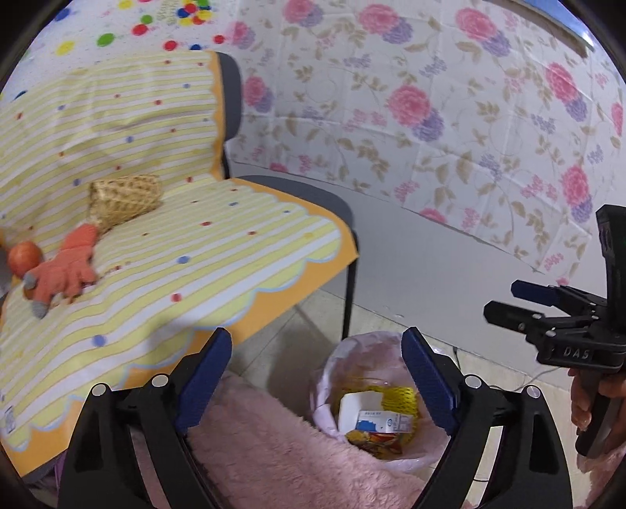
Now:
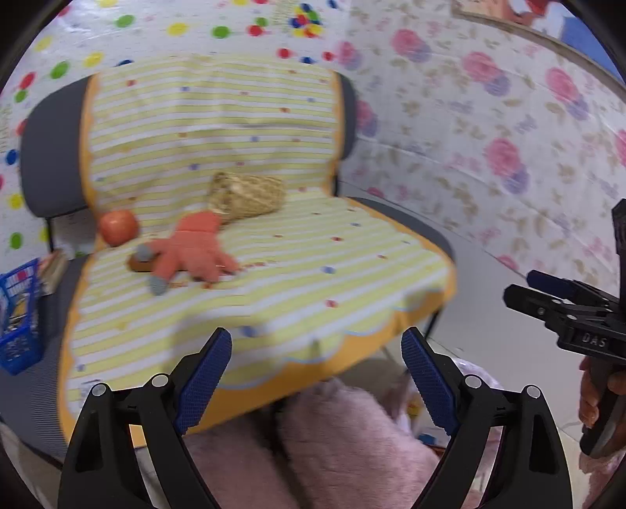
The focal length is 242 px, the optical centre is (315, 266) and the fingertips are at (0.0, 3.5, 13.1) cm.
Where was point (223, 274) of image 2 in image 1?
[85, 286]
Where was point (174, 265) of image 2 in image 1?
[44, 287]
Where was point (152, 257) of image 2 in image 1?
[35, 284]
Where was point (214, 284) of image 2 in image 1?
[77, 297]
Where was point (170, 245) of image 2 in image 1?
[45, 268]
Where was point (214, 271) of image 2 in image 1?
[73, 285]
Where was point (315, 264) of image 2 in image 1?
[172, 256]
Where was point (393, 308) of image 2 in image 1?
[255, 289]
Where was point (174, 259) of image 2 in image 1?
[45, 282]
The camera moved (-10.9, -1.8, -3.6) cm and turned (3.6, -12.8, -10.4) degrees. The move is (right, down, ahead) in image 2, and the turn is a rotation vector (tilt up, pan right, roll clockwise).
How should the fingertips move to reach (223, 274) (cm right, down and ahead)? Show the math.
Same point in image 1: (85, 286)
Lens distortion: too large to triangulate
Depth ~ 26.9 cm
Right of the camera ~ -10.7 cm
Down from the camera ~ 0.9 cm
Offset = (right, down, depth) - fingertips = (-10.7, 0.9, 26.9) - (0.0, 3.5, 13.1) = (-10.7, -2.6, 13.8) cm
Between the fingers? no
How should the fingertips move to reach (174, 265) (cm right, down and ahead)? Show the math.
Same point in image 1: (44, 287)
Lens distortion: too large to triangulate
Depth ~ 24.1 cm
Right of the camera ~ -16.0 cm
Down from the camera ~ -0.2 cm
Offset = (right, down, depth) - fingertips = (-16.0, -0.2, 24.1) - (0.0, 3.5, 13.1) = (-16.0, -3.7, 11.0) cm
Between the fingers? no
